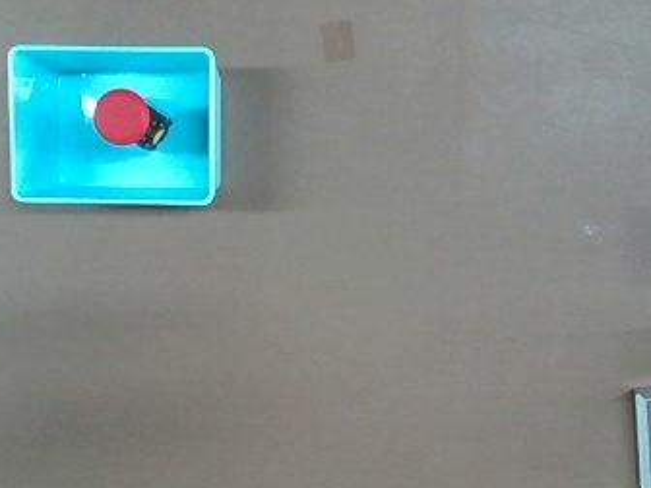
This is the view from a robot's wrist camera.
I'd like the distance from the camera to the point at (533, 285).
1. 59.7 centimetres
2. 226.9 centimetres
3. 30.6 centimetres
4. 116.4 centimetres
1
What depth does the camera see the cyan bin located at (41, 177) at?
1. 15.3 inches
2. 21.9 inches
2
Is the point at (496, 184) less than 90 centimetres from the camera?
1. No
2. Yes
2
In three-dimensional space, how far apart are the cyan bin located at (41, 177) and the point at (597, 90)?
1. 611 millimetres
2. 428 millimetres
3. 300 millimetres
2
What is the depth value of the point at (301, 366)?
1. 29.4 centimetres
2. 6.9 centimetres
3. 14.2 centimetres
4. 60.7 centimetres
4
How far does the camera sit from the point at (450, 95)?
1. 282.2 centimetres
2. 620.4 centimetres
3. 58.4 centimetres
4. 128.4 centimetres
3
